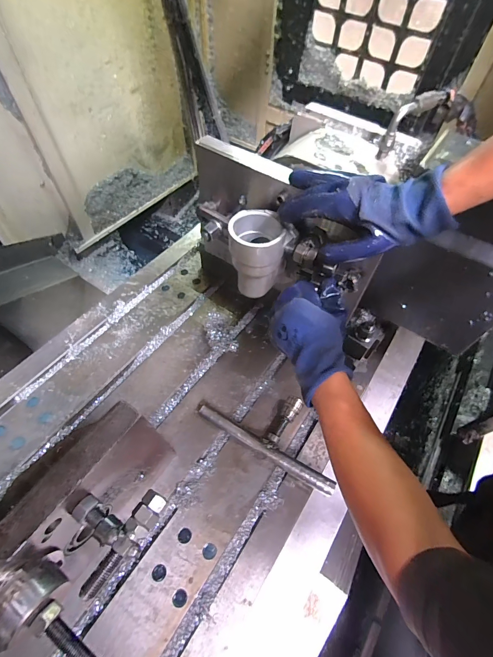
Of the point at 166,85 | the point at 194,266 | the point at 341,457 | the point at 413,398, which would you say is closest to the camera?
the point at 341,457

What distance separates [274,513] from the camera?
44.2 centimetres

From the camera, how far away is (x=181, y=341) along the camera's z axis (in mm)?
609

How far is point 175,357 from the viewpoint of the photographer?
588 mm

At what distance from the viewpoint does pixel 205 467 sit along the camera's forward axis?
0.47m

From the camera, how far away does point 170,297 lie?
672 millimetres

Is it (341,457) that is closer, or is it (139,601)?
(341,457)

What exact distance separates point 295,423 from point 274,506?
0.14 meters

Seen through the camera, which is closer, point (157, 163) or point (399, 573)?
point (399, 573)

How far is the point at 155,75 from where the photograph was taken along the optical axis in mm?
1164

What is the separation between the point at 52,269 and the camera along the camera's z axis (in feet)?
3.70

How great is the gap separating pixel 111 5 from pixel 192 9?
35.4 centimetres

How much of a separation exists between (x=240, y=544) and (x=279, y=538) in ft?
0.18

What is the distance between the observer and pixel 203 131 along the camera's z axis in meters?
0.96

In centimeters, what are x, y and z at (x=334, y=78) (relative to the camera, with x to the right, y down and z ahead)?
(29.7, -83.0, 109.2)

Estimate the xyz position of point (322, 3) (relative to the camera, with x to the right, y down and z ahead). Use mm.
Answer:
(231, -968, 993)

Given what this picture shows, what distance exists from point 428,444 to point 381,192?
33.25 inches

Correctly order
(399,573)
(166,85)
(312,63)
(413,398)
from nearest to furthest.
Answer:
(399,573) → (413,398) → (312,63) → (166,85)

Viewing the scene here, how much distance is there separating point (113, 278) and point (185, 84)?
0.68 meters

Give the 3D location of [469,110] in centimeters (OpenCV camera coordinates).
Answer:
(31.3, -30.3, 44.8)

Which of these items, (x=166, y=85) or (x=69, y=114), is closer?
(x=69, y=114)

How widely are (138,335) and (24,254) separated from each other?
0.76 meters

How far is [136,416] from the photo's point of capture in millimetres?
320
